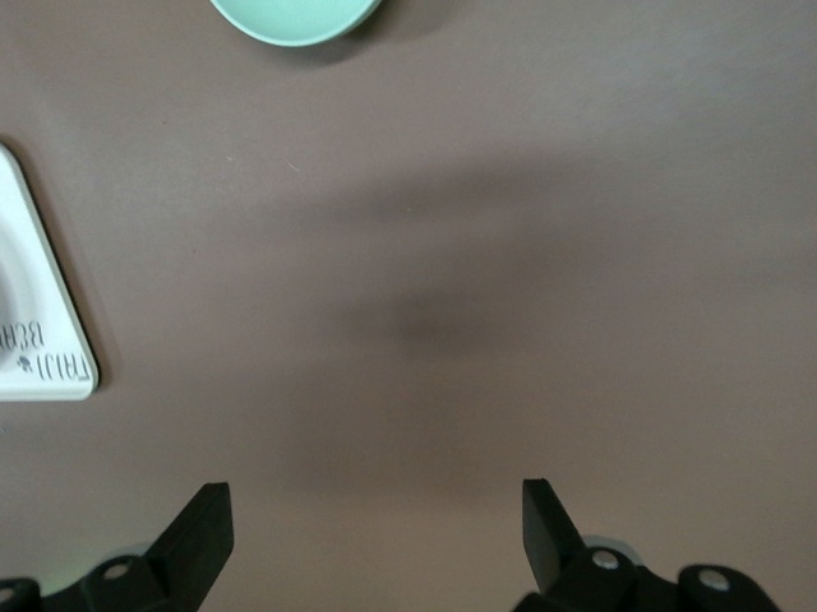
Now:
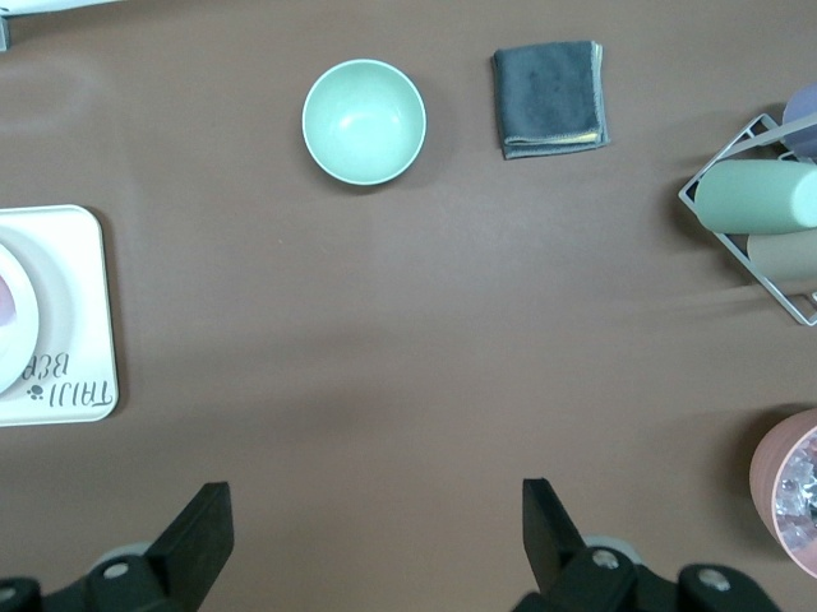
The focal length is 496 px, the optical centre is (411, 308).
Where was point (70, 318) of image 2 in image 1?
[26, 281]
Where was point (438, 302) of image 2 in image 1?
[475, 239]
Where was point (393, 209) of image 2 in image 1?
[386, 82]
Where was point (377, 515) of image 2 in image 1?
[412, 526]
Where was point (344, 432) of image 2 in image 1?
[356, 424]
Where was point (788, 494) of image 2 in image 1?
out of view
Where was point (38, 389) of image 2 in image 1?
[26, 360]
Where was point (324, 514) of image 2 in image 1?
[347, 517]
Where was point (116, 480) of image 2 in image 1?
[124, 457]
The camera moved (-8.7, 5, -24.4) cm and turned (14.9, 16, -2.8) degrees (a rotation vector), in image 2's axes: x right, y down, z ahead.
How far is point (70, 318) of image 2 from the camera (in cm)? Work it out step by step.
Same point in image 1: (26, 281)
Lens distortion: small
Corrected for the turn = (26, 281) rotated by (-14.9, -16, 2.8) degrees = (-279, 395)
Disparity in x = -279 - 70 = -349 px
Pixels from centre = -279 - 411 = -690 px
Depth = (focal length × move right - pixels from centre × move ahead) / disparity = (496 × (-8.7) - (-690) × (-24.4)) / (-349) = (-4315.2 - 16836) / (-349) = -21151.2 / (-349) = 60.6 cm
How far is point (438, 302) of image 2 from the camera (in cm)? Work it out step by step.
Same point in image 1: (475, 239)
Lens distortion: small
Corrected for the turn = (475, 239) rotated by (-14.9, -16, 2.8) degrees = (335, 369)
Disparity in x = 335 - 438 = -103 px
Pixels from centre = 335 - 411 = -76 px
Depth = (focal length × move right - pixels from centre × move ahead) / disparity = (496 × (-8.7) - (-76) × (-24.4)) / (-103) = (-4315.2 - 1854.4) / (-103) = -6169.6 / (-103) = 59.9 cm
